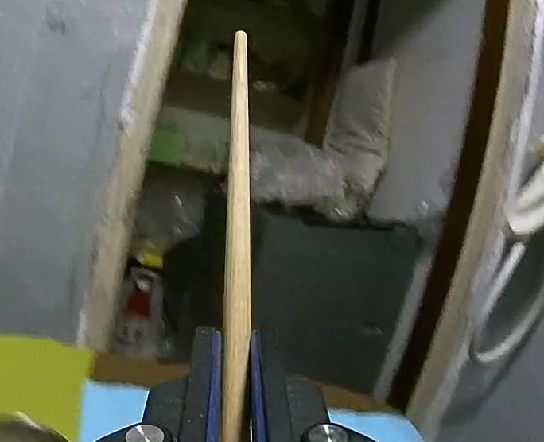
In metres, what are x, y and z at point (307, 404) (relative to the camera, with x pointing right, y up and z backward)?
(0.008, -0.038, -0.096)

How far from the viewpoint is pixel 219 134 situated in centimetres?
205.8

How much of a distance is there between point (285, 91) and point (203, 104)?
0.364 metres

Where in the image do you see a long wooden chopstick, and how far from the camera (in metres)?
(236, 237), 0.132 metres

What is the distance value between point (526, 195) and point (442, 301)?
304 millimetres

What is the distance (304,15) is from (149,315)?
143.4 cm

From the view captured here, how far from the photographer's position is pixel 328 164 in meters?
1.354

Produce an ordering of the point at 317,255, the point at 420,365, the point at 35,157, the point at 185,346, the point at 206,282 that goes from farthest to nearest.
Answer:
the point at 185,346, the point at 206,282, the point at 317,255, the point at 420,365, the point at 35,157

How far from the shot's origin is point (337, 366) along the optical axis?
4.377ft

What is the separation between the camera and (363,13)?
1968 millimetres

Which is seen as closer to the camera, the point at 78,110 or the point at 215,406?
the point at 215,406

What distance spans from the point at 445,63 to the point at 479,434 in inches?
41.95

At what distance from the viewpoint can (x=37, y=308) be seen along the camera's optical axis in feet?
2.284

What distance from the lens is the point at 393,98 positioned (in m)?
1.655

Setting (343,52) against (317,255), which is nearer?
(317,255)

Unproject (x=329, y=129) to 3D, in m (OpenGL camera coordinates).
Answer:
(0.247, 0.388, -2.043)

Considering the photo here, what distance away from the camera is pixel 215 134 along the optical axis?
2.047m

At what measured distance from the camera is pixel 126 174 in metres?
0.714
